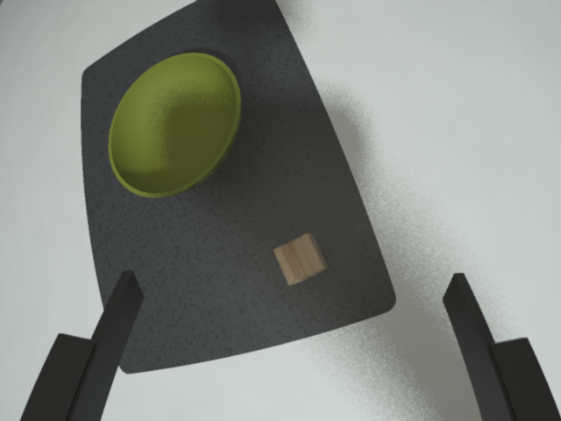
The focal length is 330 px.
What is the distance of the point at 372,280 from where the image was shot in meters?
0.197

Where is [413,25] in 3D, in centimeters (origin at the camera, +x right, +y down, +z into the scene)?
(10.6, -14.9, 21.8)

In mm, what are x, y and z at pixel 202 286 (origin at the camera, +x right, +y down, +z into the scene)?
(-56, 54, 225)

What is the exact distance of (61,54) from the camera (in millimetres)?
331

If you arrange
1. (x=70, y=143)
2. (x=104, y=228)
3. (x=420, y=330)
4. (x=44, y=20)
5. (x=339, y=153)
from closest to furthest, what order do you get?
(x=420, y=330) → (x=339, y=153) → (x=104, y=228) → (x=70, y=143) → (x=44, y=20)

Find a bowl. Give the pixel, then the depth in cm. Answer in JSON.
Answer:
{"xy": [174, 125], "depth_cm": 25.0}

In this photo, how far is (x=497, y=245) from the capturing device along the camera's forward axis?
0.589 ft

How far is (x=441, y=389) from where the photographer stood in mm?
173

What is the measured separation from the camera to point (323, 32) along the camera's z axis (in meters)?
0.236

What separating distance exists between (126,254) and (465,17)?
13.56 inches

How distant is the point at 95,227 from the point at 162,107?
12.1 cm

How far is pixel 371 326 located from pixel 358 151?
116 mm

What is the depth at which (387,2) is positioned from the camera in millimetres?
227

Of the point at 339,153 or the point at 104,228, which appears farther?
the point at 104,228

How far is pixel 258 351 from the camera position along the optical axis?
8.19 inches

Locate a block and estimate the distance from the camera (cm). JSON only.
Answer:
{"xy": [300, 259], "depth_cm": 18.8}

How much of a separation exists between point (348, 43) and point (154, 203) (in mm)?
198

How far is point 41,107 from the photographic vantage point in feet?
1.053

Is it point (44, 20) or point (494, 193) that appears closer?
point (494, 193)
